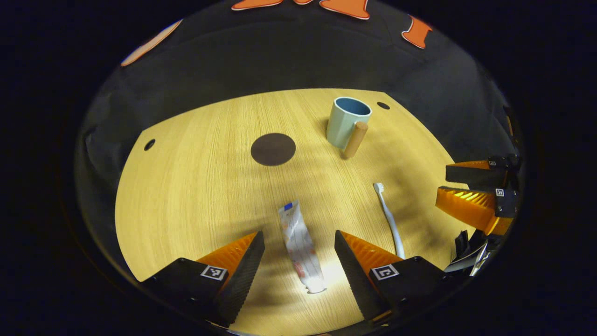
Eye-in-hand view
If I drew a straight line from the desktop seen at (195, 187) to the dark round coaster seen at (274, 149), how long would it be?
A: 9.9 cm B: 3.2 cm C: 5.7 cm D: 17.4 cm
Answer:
D: 17.4 cm
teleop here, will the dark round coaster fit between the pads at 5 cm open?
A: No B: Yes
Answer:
A: No
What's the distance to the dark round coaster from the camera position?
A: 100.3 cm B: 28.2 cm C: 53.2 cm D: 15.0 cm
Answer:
B: 28.2 cm
